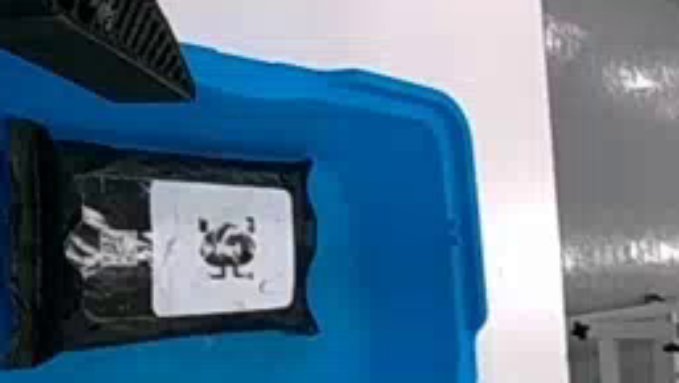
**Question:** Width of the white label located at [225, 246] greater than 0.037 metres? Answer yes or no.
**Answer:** yes

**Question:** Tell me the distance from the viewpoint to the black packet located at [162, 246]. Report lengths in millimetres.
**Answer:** Looks like 236 millimetres.

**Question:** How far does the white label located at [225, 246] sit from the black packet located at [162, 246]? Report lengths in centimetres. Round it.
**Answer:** Around 3 centimetres, point to point.

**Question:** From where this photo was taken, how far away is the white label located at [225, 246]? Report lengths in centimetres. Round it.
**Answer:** Around 26 centimetres.

